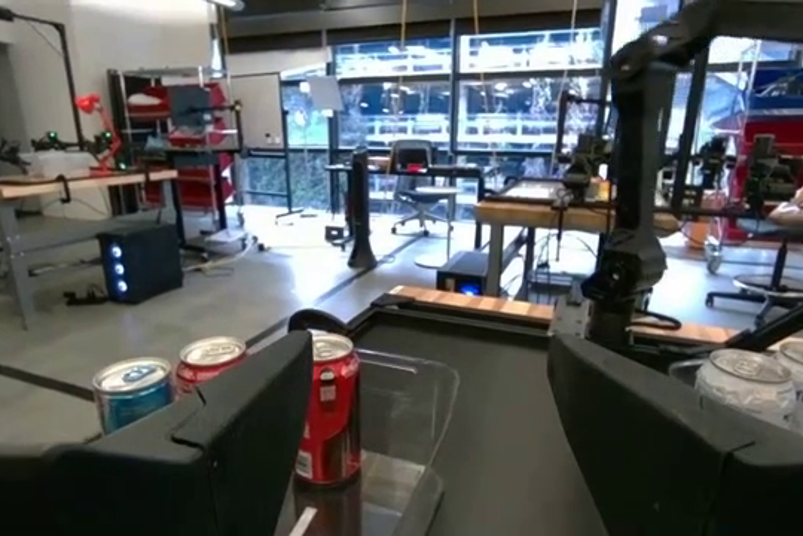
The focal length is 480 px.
Q1. How far in front of the tool tip does the red can at column 211, row 355 sit along the tool axis, ignoring sideways offset? Report lengths in inches. Number only.
A1. 10.5

Q2. The red can at column 211, row 355: left or right of the hand?
A2. left

